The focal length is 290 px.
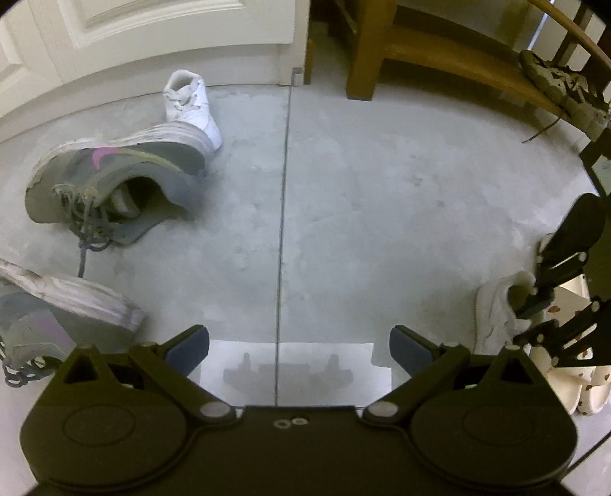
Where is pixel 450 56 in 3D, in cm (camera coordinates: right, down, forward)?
(22.6, -31.1, 30.8)

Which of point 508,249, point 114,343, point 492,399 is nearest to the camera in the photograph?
point 492,399

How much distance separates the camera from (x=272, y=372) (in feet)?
0.744

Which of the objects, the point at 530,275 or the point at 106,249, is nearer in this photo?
the point at 530,275

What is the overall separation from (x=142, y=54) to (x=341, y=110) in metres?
0.308

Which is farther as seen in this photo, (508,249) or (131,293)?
(508,249)

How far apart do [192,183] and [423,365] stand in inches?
9.10

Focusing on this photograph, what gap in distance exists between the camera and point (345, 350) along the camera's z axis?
0.779ft

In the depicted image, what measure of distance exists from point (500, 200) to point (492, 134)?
0.529ft

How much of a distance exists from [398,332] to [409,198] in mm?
224

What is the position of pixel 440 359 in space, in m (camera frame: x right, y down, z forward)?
(0.045, 0.033, 0.082)

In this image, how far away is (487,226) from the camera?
11.82 inches

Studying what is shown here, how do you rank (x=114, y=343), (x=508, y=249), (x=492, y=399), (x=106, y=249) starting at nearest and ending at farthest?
(x=492, y=399) < (x=114, y=343) < (x=106, y=249) < (x=508, y=249)

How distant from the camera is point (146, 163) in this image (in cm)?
20.7

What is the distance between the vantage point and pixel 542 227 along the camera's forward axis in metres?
0.312

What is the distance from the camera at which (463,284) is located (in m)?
0.268

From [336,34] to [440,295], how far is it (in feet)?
1.894

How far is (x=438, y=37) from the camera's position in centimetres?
34.3

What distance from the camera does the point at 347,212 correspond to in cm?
29.2

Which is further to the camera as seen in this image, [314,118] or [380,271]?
[314,118]

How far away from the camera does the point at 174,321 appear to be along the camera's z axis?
237 mm

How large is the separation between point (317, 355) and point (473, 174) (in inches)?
12.56

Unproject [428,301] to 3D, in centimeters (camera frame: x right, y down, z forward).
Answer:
(12.4, 4.1, 25.9)
